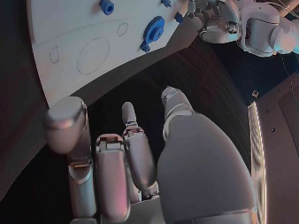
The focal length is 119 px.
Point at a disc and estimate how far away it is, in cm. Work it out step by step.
Position in the image: (153, 31)
Opposite edges: (147, 44), (161, 17)
Apparent span = √((161 − 147)² + (44 − 17)²) = 30 px
True span ≈ 6.0 cm
Distance from the camera = focal length × true span ÷ apparent span = 119 × 6.0 ÷ 30 = 23.8 cm
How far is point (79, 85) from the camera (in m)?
0.18
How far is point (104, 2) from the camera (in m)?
0.09
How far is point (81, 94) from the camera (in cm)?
21.1
